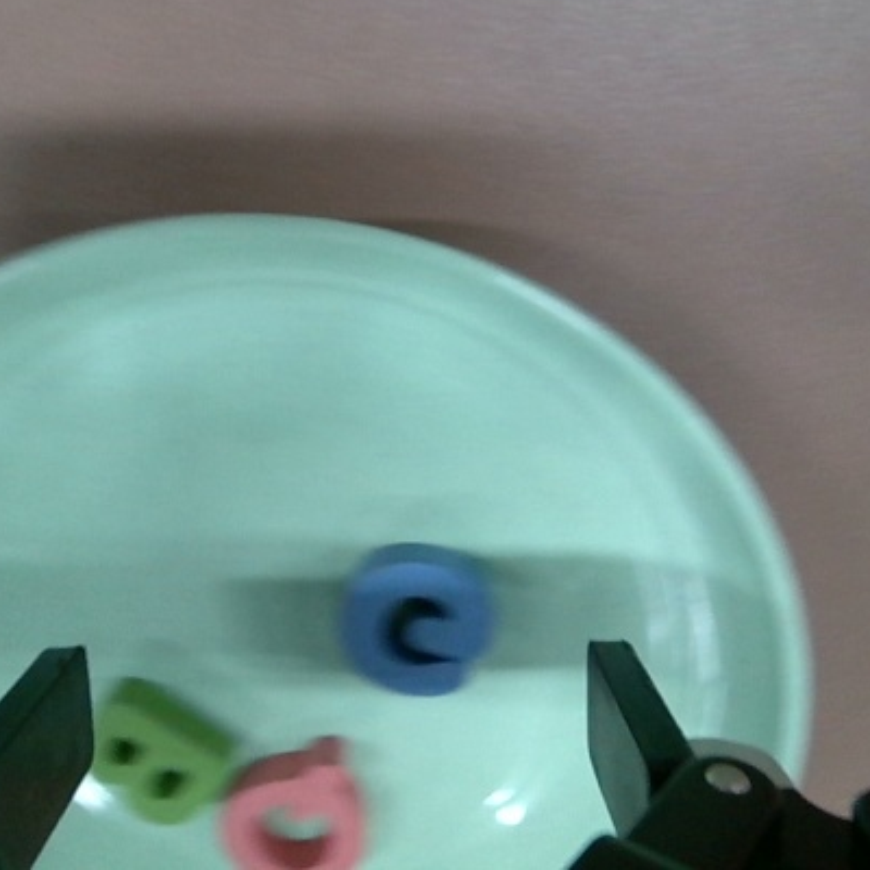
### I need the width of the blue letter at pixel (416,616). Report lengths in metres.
0.030 metres

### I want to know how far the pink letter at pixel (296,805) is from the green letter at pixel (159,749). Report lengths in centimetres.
3.3 centimetres

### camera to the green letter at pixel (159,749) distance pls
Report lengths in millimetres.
178 millimetres

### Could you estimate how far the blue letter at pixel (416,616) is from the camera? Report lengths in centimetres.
16.9 centimetres

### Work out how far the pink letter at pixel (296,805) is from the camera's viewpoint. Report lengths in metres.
0.183 metres

